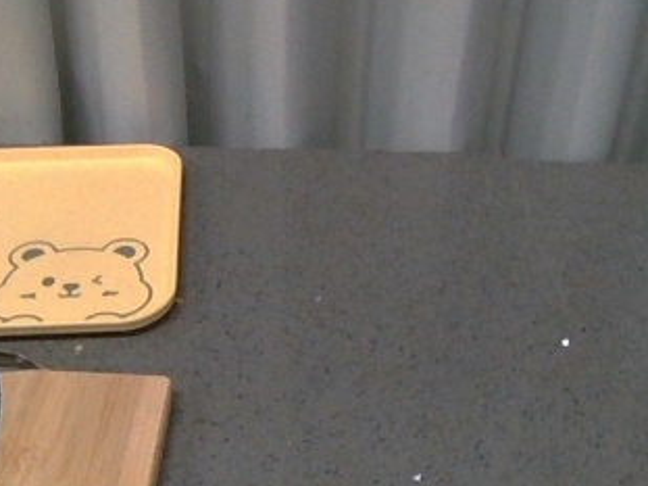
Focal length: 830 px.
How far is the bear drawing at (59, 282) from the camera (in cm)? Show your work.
Real size ≈ 9.7 cm
Edge pixels: (3, 282), (146, 282)
Apparent size = 146 - 3 = 143 px
Depth = focal length × real size / apparent size = 830 × 9.7 / 143 = 56.3 cm
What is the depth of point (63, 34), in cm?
70.5
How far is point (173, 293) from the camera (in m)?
0.532
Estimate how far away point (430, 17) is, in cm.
66.9
